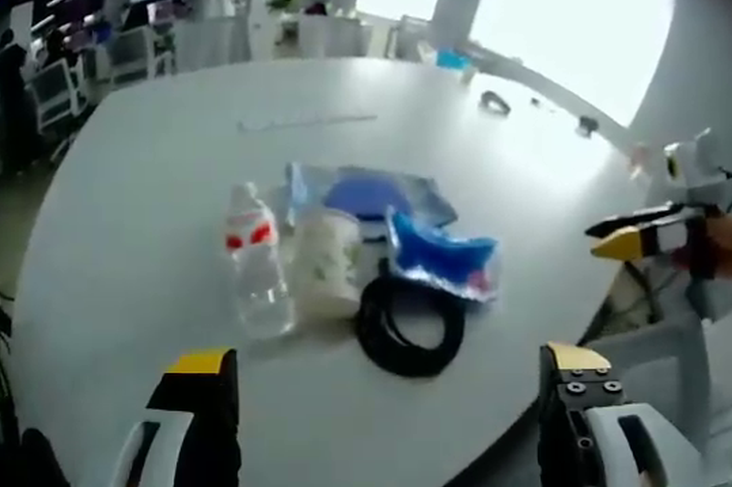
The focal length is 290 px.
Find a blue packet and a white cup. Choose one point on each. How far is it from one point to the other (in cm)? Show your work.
Blue packet: at (454, 265), depth ≈ 29.7 cm
White cup: at (323, 285), depth ≈ 22.0 cm
Difference in the image plane ≈ 12.2 cm
Depth difference = 29.7 - 22.0 = 7.7 cm
Distance = sqrt(difference in the image plane^2 + depth difference^2) = sqrt(12.2^2 + 7.7^2) = 14.4 cm
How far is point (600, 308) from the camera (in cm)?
32.8
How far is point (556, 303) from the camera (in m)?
0.321
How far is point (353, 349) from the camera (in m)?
0.239
